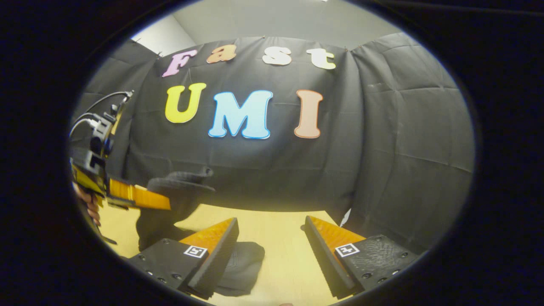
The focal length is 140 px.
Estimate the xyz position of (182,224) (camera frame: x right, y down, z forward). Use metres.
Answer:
(-0.348, 0.293, 0.372)

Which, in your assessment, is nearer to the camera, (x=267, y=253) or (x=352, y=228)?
(x=267, y=253)

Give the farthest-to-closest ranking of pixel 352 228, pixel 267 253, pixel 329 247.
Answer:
pixel 352 228, pixel 267 253, pixel 329 247

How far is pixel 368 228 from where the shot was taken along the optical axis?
46.3cm

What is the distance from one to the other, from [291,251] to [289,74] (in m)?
0.962

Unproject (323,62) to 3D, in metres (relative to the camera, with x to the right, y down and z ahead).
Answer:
(0.349, -0.737, 0.665)

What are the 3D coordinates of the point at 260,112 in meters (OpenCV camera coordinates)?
(-0.064, -0.260, 0.662)

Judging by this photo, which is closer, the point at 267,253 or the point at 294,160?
the point at 267,253

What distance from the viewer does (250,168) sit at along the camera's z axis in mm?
678

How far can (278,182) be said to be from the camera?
0.703 m

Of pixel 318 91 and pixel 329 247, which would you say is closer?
pixel 329 247

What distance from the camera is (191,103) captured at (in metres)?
0.669

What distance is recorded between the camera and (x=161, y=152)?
0.670 metres

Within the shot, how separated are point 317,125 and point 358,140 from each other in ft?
0.848

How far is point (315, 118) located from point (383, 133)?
1.271 ft

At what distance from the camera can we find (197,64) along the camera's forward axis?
661 millimetres

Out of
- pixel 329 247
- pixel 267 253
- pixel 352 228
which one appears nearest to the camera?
pixel 329 247

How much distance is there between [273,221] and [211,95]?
82.5cm

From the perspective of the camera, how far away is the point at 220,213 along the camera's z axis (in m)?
0.519

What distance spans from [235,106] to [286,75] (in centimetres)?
37.5

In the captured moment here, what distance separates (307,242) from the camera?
1.169ft

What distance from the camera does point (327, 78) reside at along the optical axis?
0.681m

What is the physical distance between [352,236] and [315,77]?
893mm
